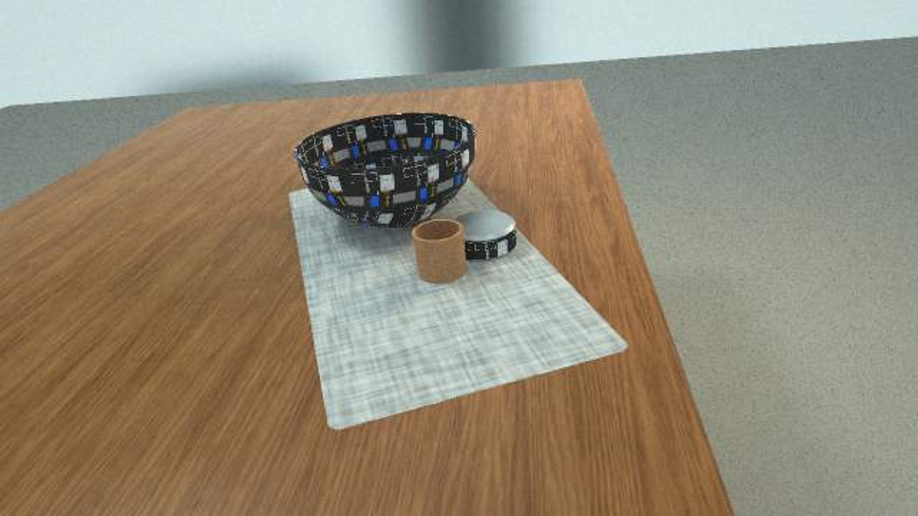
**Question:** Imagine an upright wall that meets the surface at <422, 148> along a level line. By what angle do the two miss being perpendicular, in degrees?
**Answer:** 66 deg

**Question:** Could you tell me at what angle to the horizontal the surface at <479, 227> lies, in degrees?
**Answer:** 0 deg

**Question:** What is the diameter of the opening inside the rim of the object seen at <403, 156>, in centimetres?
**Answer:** 24.6 cm

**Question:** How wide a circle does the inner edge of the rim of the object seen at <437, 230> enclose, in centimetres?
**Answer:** 5.3 cm

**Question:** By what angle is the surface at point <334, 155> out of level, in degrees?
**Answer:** 73 deg

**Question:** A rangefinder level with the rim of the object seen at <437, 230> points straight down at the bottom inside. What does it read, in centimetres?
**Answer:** 5.2 cm

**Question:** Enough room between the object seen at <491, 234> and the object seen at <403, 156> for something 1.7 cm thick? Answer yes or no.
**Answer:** Yes

